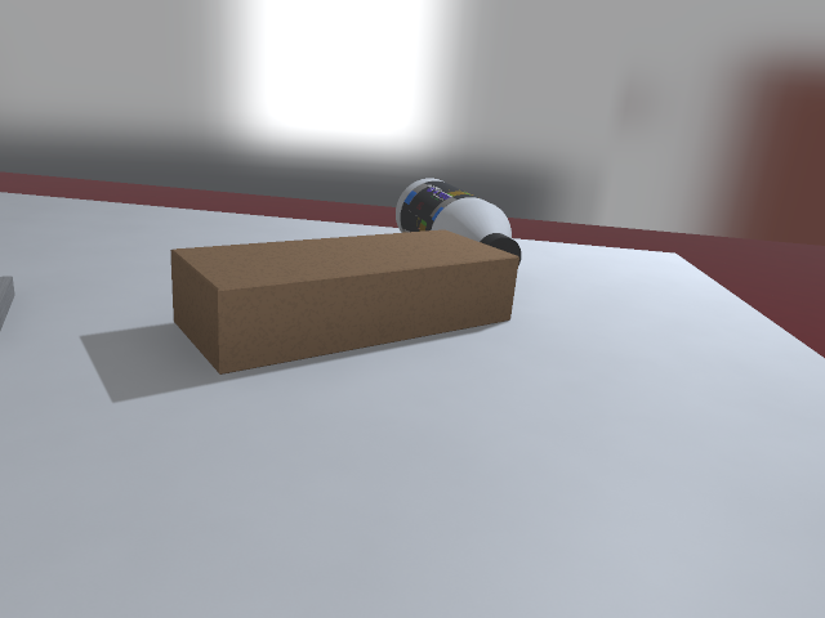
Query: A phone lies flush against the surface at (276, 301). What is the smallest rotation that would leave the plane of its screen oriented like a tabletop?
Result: 90 degrees.
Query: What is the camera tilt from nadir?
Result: 71 degrees.
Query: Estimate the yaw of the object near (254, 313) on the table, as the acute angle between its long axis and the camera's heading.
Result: 53 degrees.
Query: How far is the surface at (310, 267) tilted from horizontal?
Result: 0 degrees.
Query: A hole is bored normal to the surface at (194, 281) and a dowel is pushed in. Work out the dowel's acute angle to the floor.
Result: 1 degree.
